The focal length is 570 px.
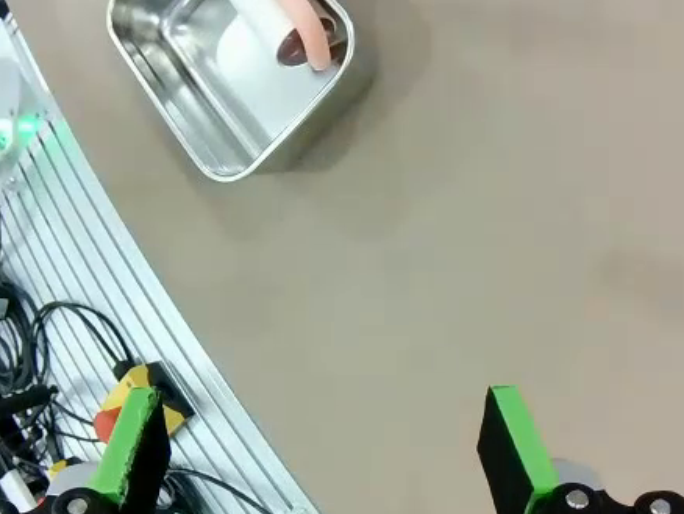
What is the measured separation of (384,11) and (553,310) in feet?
0.68

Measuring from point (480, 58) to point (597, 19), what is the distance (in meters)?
0.07

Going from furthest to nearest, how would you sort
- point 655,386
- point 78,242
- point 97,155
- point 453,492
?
point 78,242 → point 97,155 → point 453,492 → point 655,386

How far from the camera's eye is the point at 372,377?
0.36m

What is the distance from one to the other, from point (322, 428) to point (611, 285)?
8.26 inches

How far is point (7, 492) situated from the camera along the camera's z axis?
740 millimetres

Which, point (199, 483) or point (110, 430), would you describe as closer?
point (110, 430)

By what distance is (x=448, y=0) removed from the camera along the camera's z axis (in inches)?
12.40

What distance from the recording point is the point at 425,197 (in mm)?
333

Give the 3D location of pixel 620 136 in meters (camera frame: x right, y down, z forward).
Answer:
(0.154, -0.066, 0.283)

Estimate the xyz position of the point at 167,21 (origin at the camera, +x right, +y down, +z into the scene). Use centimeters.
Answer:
(-13.3, -18.0, 39.4)

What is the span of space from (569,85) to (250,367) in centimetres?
28.1

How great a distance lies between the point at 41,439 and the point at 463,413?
68.2cm

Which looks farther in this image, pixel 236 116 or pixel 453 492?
pixel 236 116

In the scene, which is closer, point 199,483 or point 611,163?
point 611,163

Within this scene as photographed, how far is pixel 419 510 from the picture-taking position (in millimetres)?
351

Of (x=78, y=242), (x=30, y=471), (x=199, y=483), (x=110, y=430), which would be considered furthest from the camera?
(x=30, y=471)

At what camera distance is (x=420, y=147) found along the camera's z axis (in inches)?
13.05

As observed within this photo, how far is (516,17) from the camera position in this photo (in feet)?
0.98

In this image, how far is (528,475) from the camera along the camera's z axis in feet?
0.35

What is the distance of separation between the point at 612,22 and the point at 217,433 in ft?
1.80

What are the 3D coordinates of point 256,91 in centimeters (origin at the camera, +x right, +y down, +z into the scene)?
(-5.8, -11.3, 37.5)

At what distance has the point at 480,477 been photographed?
33.2 centimetres
